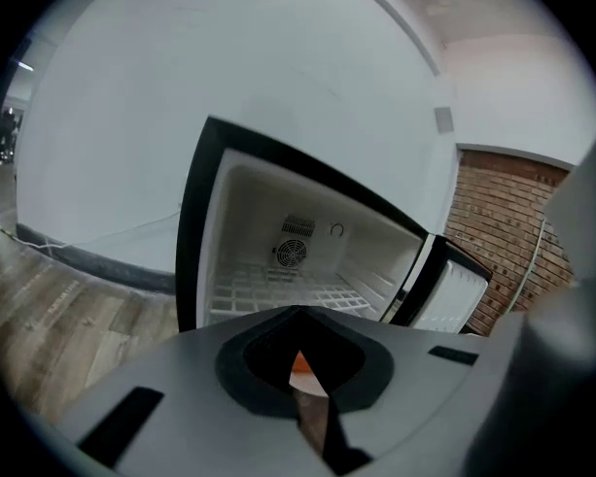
I'm trying to figure out if pixel (288, 256) or pixel (263, 164) is closer to the camera. Which? Reply in plain English. The nearer one is pixel (263, 164).
Say how far pixel (384, 112) is from the fan @ (288, 252). [cm] Reply in plain English. My estimate is 79.9 centimetres.
Report the depth value at the fan @ (288, 252). [cm] Reply in plain English. 37.1 centimetres or so.
i need the depth for pixel (264, 159)
[cm] Reply in plain English. Roughly 10.5 centimetres from the viewpoint.
